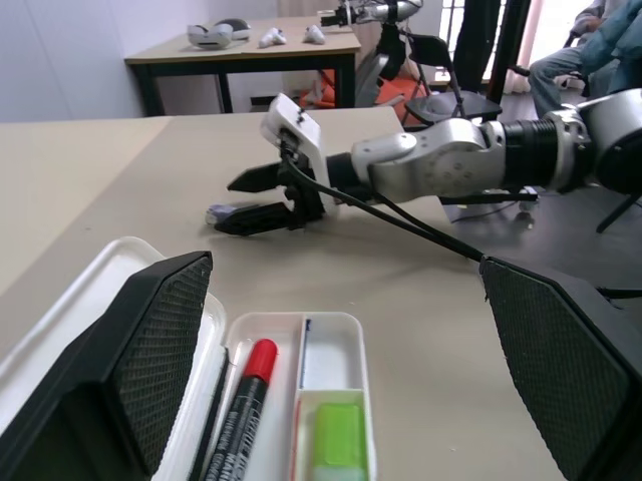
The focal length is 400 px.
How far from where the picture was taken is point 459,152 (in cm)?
33.3

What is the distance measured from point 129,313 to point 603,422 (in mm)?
78

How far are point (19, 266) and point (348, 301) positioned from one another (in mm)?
317

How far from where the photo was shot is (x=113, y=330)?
6.4 cm

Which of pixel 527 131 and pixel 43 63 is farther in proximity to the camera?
pixel 43 63

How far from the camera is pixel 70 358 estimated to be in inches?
2.37

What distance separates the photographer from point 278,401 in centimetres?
23.5

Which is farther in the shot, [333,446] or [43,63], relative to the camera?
[43,63]

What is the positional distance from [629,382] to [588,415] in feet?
0.035

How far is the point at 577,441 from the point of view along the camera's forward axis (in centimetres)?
6.6

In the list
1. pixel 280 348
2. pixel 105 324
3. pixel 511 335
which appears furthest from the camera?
pixel 280 348

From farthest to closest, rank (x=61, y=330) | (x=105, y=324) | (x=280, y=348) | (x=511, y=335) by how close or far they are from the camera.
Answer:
1. (x=280, y=348)
2. (x=61, y=330)
3. (x=511, y=335)
4. (x=105, y=324)

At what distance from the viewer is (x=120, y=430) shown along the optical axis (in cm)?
6.1

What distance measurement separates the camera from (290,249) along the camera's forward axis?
37.0 centimetres

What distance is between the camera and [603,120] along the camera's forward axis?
1.005 feet

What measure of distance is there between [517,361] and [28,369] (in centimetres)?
19.9

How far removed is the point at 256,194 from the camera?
1.548 ft

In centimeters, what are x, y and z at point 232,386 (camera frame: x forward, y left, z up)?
(24.6, 5.3, -8.8)

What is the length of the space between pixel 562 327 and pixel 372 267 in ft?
0.875

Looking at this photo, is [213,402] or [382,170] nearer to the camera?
[213,402]

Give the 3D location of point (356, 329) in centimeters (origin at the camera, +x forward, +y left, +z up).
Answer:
(27.4, -2.7, -5.8)

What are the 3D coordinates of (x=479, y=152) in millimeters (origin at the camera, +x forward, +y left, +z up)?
(331, -136, 77)

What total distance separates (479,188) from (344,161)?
124 millimetres
